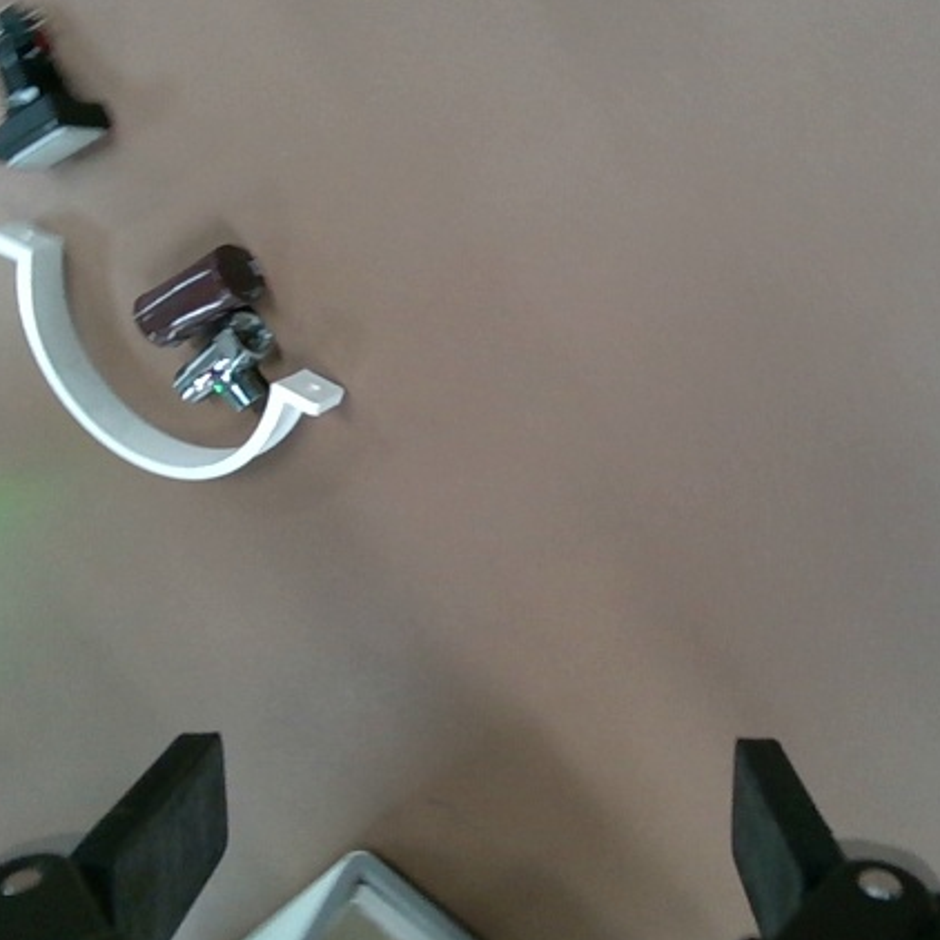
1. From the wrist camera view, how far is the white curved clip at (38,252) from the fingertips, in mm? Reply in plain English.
The gap from the gripper tips to the white curved clip at (38,252) is around 393 mm.
